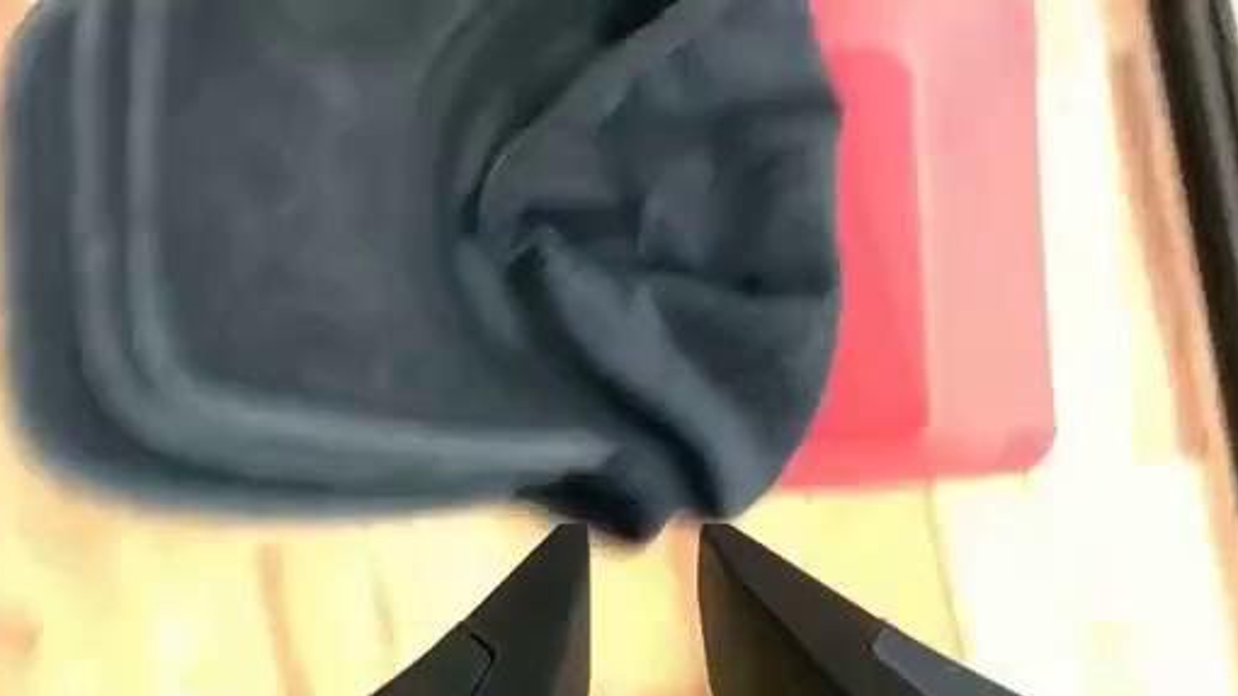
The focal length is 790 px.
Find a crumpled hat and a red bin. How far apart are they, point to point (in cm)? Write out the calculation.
Crumpled hat: at (421, 267), depth ~ 32.1 cm
Red bin: at (940, 267), depth ~ 33.2 cm
Offset in the image plane ~ 21.7 cm
Depth offset = 33.2 - 32.1 = 1.1 cm
Straight-line distance = sqrt(offset in the image plane**2 + depth offset**2) = sqrt(21.7**2 + 1.1**2) = 21.7 cm
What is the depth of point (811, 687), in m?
0.068
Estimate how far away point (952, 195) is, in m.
0.333
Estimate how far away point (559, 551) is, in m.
0.094
